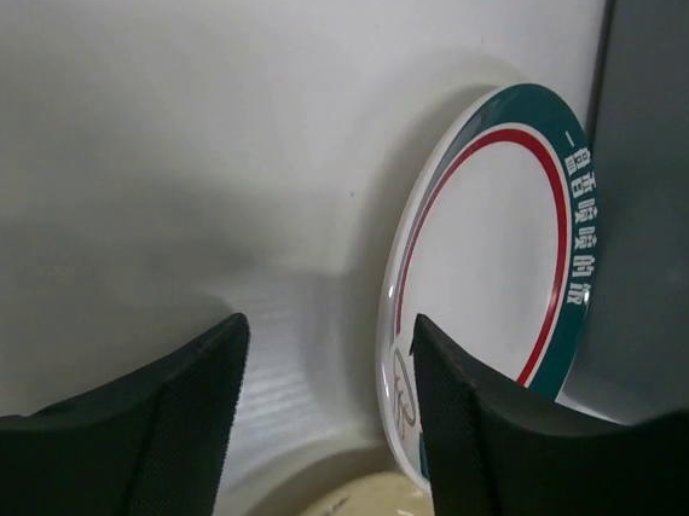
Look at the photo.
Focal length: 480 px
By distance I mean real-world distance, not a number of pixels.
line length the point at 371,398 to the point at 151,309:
0.104 meters
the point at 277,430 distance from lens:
0.165 meters
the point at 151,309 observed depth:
0.128 meters
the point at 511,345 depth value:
0.276 meters
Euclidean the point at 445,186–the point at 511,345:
0.119 meters
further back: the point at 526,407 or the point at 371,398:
the point at 371,398
